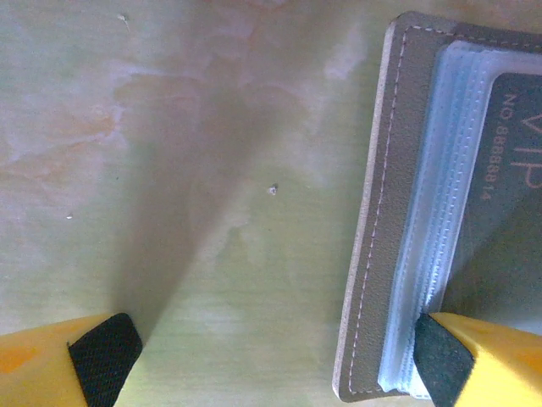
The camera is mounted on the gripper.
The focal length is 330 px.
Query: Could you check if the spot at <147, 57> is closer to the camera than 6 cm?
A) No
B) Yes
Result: A)
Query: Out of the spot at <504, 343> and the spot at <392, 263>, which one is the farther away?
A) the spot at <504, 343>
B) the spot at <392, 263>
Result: B)
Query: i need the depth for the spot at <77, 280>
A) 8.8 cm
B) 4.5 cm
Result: A)
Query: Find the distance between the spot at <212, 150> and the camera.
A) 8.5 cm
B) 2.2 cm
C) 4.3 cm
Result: A)
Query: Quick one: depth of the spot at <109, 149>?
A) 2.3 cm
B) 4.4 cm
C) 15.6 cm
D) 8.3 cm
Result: D)
